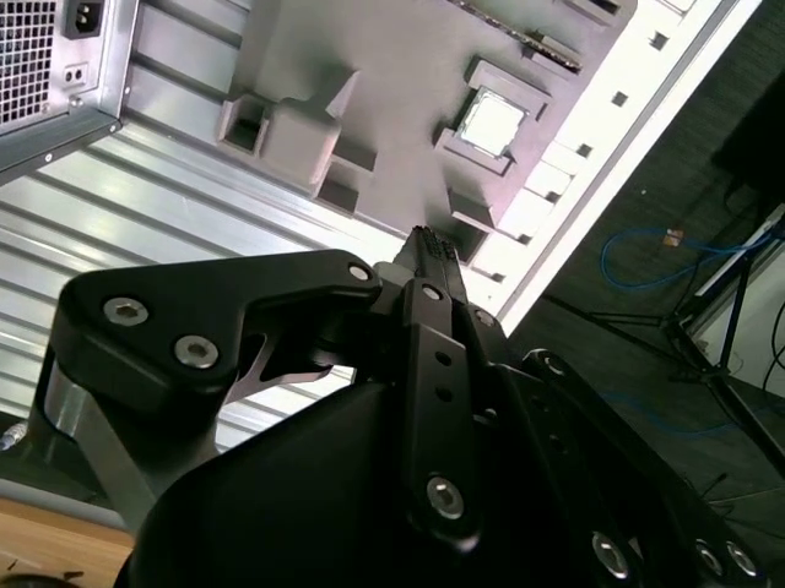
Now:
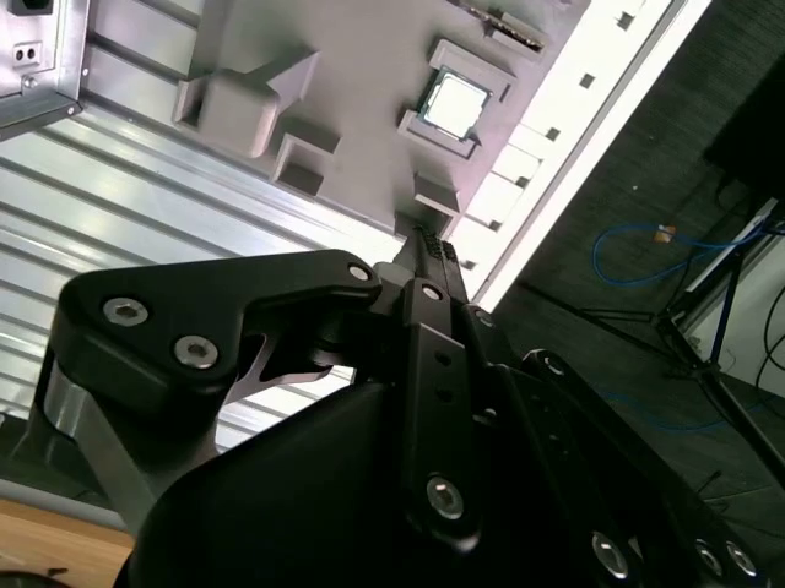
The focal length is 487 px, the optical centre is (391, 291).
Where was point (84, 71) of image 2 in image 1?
[125, 90]
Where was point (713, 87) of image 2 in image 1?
[722, 93]
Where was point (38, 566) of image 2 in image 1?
[55, 570]
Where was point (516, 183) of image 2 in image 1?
[547, 198]
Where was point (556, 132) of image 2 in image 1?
[588, 149]
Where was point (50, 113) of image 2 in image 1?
[95, 132]
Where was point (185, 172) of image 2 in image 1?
[221, 186]
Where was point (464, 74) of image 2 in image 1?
[501, 93]
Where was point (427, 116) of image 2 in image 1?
[464, 135]
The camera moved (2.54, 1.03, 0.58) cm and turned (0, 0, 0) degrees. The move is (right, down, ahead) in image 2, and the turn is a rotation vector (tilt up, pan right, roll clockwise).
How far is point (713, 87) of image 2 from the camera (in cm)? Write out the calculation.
Match in image 1: (722, 93)
Lens distortion: small
Without the rotation = (722, 93) rotated by (0, 0, 0) degrees = (722, 93)
Shift in x = 722 - 713 = 9 px, too small to triangulate
Depth by eye ≈ 110.1 cm
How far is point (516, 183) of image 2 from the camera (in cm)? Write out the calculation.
Match in image 1: (547, 198)
Lens distortion: small
Without the rotation = (547, 198) rotated by (0, 0, 0) degrees = (547, 198)
Shift in x = 547 - 516 = 31 px
Pixels from centre = 547 - 391 = 156 px
Depth = (focal length × move right - pixels from centre × move ahead) / shift = (487 × 2.54 - 156 × 0.58) / 31 = (1236.98 - 90.48) / 31 = 1146.5 / 31 = 37.0 cm
